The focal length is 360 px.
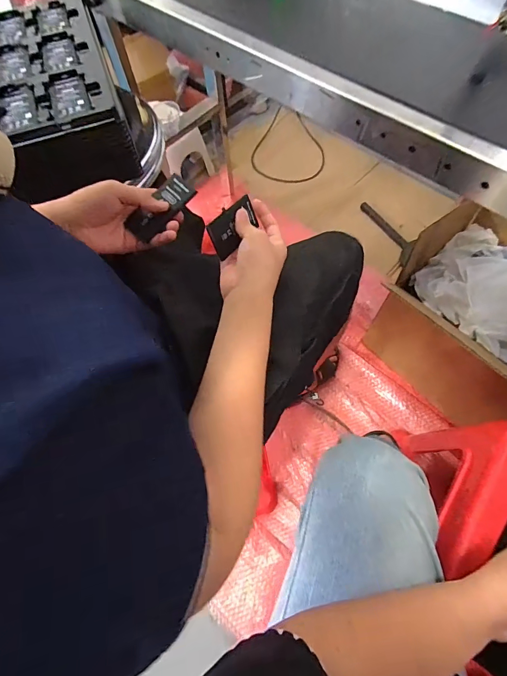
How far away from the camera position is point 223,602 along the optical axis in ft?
2.698

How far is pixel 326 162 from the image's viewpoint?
137.3cm

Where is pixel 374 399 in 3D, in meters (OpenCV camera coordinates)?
(0.338, 0.172, 1.011)

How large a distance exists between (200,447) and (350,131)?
40.4cm

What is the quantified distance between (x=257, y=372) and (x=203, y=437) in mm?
83

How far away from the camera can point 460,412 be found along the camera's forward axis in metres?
0.926

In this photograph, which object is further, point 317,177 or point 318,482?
point 317,177

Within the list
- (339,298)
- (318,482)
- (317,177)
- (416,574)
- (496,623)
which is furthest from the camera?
(317,177)

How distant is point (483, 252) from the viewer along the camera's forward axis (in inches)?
31.47

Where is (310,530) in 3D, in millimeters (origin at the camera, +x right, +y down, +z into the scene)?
(64, 216, 407)

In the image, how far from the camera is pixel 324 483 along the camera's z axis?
42.4 centimetres

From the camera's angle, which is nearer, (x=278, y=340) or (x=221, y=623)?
(x=278, y=340)

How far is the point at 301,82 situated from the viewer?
1.455 feet

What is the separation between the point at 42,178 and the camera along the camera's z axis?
458mm

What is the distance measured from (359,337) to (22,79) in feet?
2.906

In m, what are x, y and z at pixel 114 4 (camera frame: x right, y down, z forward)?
(-0.222, -0.534, 0.581)

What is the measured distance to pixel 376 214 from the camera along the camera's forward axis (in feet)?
4.151

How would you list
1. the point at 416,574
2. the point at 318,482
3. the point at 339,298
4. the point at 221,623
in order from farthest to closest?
the point at 221,623
the point at 339,298
the point at 318,482
the point at 416,574

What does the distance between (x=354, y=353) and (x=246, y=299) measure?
759 mm

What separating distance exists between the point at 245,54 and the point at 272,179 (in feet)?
3.214

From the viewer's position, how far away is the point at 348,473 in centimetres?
41.4

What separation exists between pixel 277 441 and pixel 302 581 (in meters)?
0.597

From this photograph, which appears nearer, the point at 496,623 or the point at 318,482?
the point at 496,623
